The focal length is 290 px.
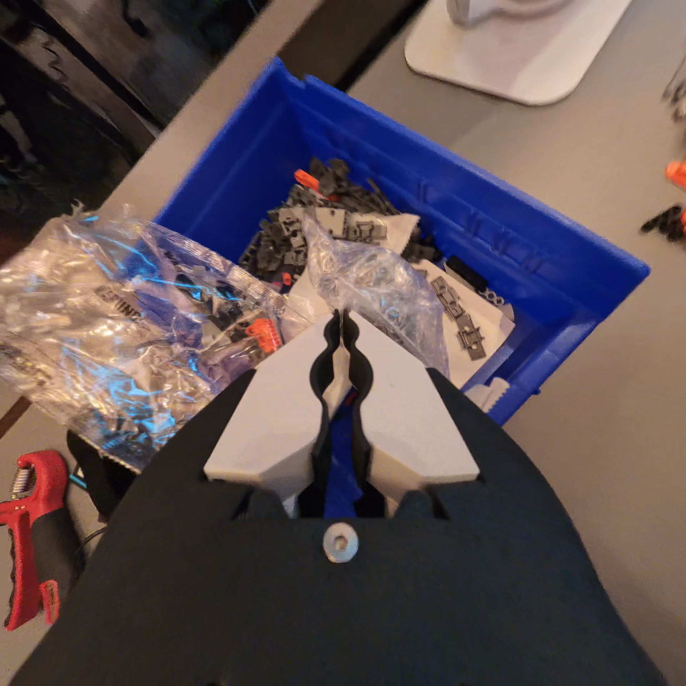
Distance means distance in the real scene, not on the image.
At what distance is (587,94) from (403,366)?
1.093ft

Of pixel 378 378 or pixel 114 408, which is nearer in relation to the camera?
pixel 378 378

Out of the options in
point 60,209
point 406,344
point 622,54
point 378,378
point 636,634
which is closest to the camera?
point 378,378

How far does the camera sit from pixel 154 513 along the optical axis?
0.187 ft

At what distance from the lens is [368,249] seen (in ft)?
0.49

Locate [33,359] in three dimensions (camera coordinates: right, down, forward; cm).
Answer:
(-18.9, 1.0, 17.5)

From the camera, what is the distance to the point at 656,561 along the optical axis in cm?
20.3

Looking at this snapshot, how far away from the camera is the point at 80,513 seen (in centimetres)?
30.0

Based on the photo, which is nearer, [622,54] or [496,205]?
[496,205]

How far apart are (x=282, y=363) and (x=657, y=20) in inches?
16.66

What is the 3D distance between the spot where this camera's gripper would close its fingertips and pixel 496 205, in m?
0.12

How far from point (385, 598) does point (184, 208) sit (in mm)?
277

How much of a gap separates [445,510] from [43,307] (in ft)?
0.83

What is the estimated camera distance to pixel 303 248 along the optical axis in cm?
26.6

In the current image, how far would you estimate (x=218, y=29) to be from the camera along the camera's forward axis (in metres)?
1.35

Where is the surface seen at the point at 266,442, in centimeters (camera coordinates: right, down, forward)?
(-1.9, 2.4, 7.1)

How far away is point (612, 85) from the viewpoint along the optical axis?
24.6cm

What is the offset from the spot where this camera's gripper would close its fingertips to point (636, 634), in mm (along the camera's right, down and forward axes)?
(205, 219, 49)

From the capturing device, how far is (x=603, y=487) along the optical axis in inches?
8.50

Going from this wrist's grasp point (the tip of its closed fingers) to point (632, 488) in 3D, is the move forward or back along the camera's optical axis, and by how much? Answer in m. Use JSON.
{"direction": "forward", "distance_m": 0.060}

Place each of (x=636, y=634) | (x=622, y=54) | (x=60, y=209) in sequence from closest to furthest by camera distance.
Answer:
(x=636, y=634), (x=622, y=54), (x=60, y=209)

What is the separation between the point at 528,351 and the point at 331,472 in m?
0.17

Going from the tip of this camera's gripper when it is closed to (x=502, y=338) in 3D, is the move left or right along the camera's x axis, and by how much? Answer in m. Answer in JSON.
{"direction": "right", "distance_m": 0.130}

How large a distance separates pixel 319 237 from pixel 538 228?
0.411 feet

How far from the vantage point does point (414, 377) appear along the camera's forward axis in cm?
9.1

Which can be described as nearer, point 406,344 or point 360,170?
point 406,344

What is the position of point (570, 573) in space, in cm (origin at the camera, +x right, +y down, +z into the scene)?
(3.9, 3.9, 4.9)
